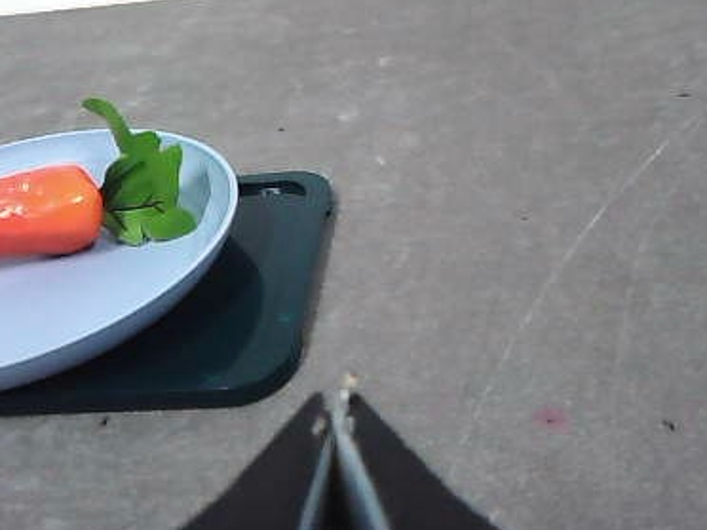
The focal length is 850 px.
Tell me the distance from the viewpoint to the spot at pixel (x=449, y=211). 40.3 centimeters
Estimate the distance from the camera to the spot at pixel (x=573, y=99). 48.3 centimeters
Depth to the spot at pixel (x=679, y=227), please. 36.8 centimeters
